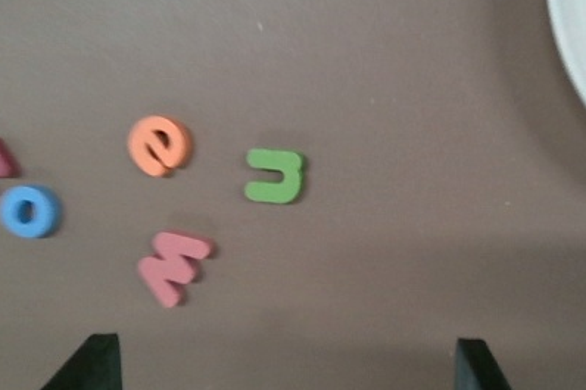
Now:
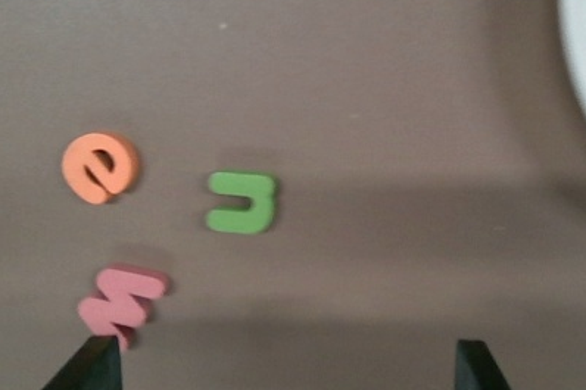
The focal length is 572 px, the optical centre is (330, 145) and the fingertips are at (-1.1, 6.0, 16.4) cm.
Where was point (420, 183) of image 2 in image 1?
[432, 160]
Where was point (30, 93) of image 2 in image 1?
[105, 84]
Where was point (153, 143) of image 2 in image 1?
[203, 125]
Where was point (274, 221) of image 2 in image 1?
[302, 192]
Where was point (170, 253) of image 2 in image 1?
[214, 220]
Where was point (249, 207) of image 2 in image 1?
[280, 180]
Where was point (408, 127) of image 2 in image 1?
[420, 110]
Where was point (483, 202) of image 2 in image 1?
[491, 178]
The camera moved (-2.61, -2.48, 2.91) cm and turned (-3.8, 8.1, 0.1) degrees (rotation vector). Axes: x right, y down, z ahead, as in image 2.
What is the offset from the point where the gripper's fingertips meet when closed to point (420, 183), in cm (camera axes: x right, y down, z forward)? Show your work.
In image 1: (432, 160)
Lens distortion: small
Corrected for the turn = (432, 160) rotated by (3.8, -8.1, -0.1) degrees = (350, 122)
Shift in x = 350 − 420 = -70 px
Pixels from centre = 350 − 330 = 20 px
Depth = (focal length × move right − pixels from centre × move ahead) / shift = (572 × (-2.61) − 20 × 2.91) / (-70) = (-1492.92 − 58.2) / (-70) = -1551.12 / (-70) = 22.2 cm
Right of the camera = (x − centre x) × depth / focal length = (420 − 330) × 22.2 / 572 = 3.5 cm
Down from the camera = (y − centre y) × depth / focal length = (183 − 145) × 22.2 / 572 = 1.5 cm
From the fingertips = (right, down, depth) − fingertips = (3.5, 1.5, 22.2) − (-1.1, 6.0, 16.4) = (4.6, -4.5, 5.8) cm
Would closing now pinch that exact spot? no
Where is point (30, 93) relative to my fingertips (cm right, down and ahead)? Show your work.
In image 1: (105, 84)
Lens distortion: small
Corrected for the turn = (105, 84) rotated by (3.8, -8.1, -0.1) degrees = (2, 40)
Shift in y = 40 − 93 = -53 px
Pixels from centre = 40 − 145 = -105 px
Depth = (focal length × move down − pixels from centre × move ahead) / shift = (572 × (-2.48) − (-105) × 2.91) / (-53) = (-1418.56 − (-305.55)) / (-53) = -1113.01 / (-53) = 21.0 cm
Right of the camera = (x − centre x) × depth / focal length = (30 − 330) × 21.0 / 572 = -11.0 cm
Down from the camera = (y − centre y) × depth / focal length = (93 − 145) × 21.0 / 572 = -1.9 cm
From the fingertips = (right, down, depth) − fingertips = (-11.0, -1.9, 21.0) − (-1.1, 6.0, 16.4) = (-9.9, -7.9, 4.6) cm
Would closing now pinch that exact spot? no
